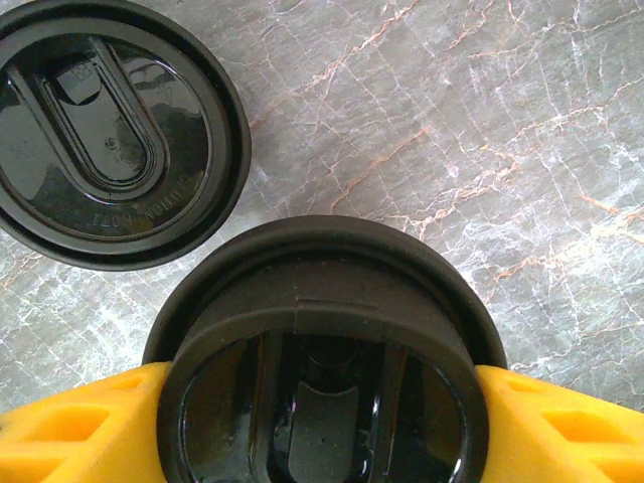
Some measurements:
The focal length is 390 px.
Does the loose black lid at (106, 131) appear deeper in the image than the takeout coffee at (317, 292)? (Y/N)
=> Y
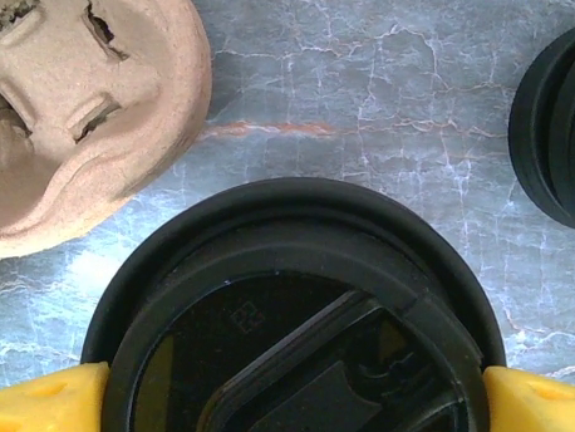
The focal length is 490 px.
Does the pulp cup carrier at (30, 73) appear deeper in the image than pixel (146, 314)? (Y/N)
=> Y
